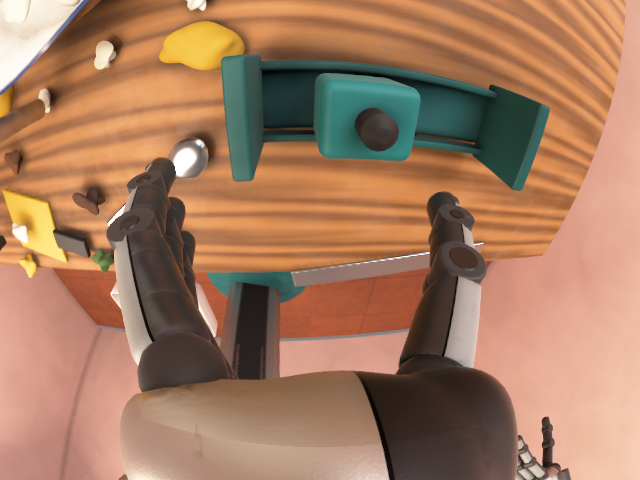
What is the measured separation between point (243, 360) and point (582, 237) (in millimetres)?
1547

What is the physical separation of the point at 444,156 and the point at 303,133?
0.18 metres

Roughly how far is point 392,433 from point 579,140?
518 millimetres

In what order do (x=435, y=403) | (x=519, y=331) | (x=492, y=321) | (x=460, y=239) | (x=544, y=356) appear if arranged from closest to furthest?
(x=435, y=403) → (x=460, y=239) → (x=544, y=356) → (x=519, y=331) → (x=492, y=321)

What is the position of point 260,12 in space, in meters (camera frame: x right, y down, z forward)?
(-0.054, -0.207, 0.173)

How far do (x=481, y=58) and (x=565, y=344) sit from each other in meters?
1.43

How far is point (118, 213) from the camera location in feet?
0.95

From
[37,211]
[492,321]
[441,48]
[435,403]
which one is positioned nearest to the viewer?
[435,403]

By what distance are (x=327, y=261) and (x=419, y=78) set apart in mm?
271

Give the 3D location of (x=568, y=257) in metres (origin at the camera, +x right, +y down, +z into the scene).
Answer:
(1.221, 0.086, 0.885)

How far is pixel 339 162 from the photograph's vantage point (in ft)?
0.93

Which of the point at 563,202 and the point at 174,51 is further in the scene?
the point at 563,202

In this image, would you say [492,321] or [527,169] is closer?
[527,169]

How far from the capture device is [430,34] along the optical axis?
19.2 cm

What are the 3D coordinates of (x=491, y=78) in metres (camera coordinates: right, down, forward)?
(0.198, -0.186, 0.218)

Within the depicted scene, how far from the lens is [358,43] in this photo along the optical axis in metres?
0.20

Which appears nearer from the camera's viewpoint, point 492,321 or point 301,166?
point 301,166

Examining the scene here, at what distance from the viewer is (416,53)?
0.21m

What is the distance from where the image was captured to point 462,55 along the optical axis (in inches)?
8.04

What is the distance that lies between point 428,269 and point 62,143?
1.66 meters

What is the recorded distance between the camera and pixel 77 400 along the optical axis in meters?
1.20

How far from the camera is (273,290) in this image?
3.561ft

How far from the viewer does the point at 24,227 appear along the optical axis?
245 mm
